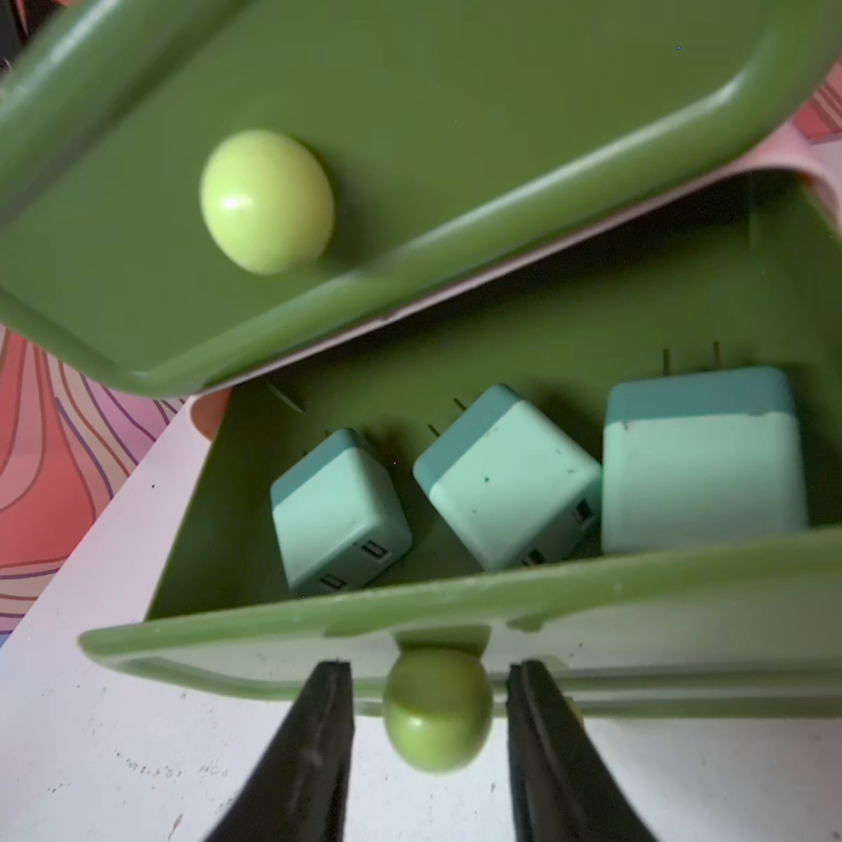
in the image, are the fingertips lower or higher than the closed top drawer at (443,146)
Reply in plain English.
The fingertips are lower in the image.
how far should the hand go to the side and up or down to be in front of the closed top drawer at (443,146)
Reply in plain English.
Aiming the tool tip at the closed top drawer at (443,146) without moving forward requires 0 inches to the left and 4 inches up.
